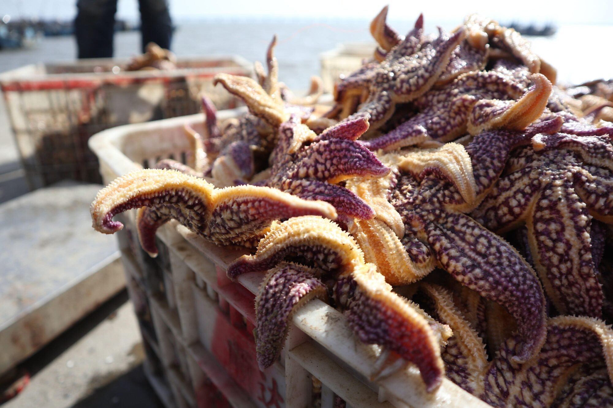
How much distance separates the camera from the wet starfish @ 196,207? 0.366 metres.
